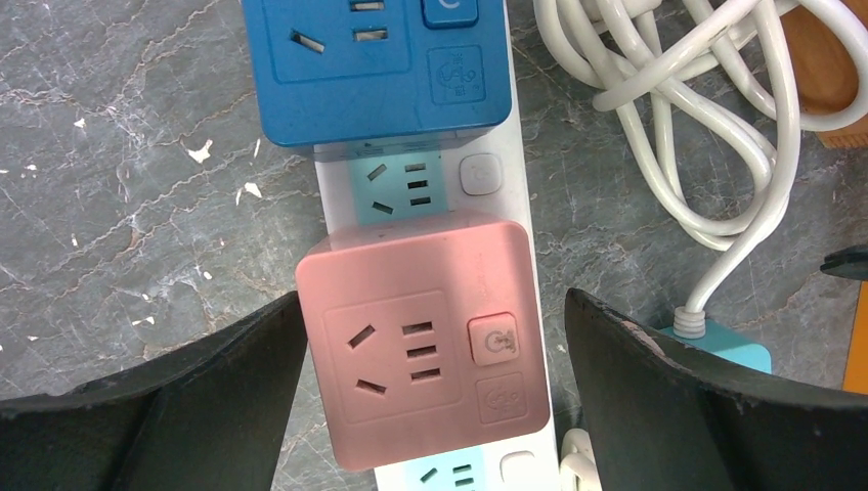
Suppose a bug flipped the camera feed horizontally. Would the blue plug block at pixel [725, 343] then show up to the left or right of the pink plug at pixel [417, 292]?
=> left
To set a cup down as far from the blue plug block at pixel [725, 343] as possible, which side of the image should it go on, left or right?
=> left
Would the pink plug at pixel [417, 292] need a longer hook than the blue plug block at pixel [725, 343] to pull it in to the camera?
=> no
